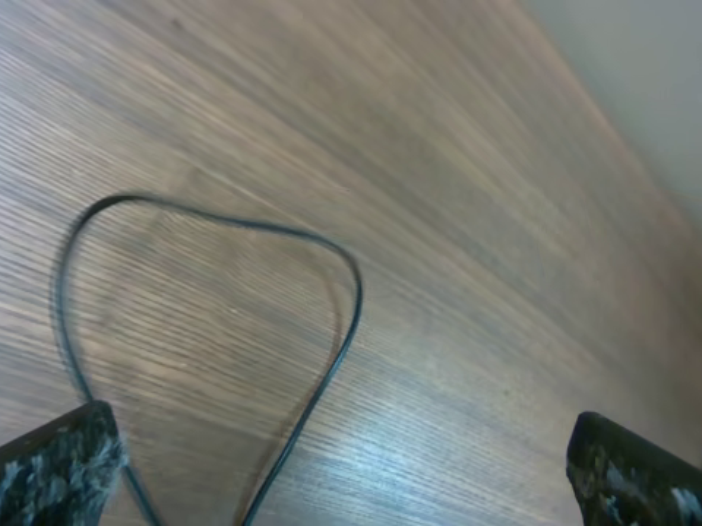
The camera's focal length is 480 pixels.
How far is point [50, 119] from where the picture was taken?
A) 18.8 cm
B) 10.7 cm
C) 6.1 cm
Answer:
A
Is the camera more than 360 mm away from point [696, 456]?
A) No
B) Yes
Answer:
B
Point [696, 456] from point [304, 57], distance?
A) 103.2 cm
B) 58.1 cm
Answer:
B
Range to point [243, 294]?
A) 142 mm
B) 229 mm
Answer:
B
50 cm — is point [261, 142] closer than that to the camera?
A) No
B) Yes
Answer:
B
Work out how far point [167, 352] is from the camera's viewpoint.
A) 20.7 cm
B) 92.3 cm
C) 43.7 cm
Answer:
A
